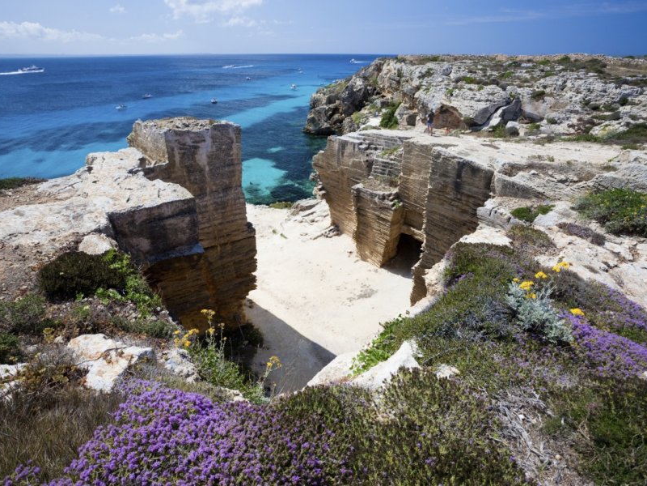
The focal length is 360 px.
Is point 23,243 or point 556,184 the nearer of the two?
point 23,243

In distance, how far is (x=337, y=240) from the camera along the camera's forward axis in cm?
1712

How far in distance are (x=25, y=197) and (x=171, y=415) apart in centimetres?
730

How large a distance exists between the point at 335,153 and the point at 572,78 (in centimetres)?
1698

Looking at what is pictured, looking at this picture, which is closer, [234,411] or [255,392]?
[234,411]

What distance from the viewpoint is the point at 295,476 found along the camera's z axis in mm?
2299

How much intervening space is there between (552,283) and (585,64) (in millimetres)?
31296

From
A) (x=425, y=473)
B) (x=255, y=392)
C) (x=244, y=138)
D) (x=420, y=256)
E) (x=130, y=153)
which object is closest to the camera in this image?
(x=425, y=473)

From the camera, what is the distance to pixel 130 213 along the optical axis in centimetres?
646

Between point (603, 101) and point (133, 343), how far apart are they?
23282 millimetres

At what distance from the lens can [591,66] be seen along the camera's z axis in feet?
84.6

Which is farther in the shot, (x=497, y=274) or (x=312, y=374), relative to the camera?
(x=312, y=374)

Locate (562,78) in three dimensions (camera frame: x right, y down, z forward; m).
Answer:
(14.98, -10.28, 23.09)

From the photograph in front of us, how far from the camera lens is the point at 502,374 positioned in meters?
3.31

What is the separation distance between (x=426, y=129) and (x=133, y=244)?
19419mm

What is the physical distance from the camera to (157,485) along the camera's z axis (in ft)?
6.85

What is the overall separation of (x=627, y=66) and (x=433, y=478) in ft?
118

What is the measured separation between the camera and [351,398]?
3.17m

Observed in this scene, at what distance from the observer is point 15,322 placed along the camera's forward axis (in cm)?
395

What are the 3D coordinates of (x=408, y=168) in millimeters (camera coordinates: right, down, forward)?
(3178, -2797, 13600)

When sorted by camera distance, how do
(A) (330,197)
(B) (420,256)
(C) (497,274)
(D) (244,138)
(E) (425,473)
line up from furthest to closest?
(D) (244,138)
(A) (330,197)
(B) (420,256)
(C) (497,274)
(E) (425,473)

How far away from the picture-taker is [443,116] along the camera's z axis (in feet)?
77.2

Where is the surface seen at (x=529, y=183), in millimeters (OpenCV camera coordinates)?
(5370, -1555, 9591)
